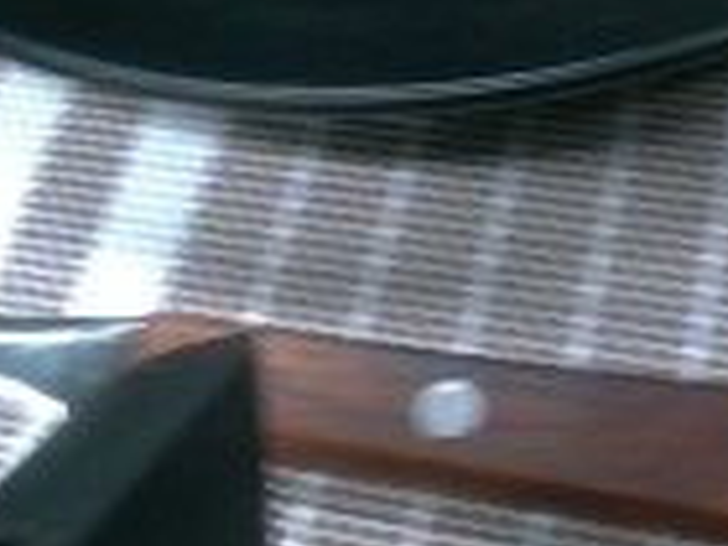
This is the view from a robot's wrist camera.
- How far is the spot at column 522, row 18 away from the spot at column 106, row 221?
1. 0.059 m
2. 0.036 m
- 1
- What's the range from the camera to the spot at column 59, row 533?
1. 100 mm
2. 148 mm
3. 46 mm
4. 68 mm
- 4
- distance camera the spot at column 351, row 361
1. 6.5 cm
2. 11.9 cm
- 2
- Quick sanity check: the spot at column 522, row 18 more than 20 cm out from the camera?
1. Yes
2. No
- 2
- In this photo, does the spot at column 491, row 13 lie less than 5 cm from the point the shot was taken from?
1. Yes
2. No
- 2
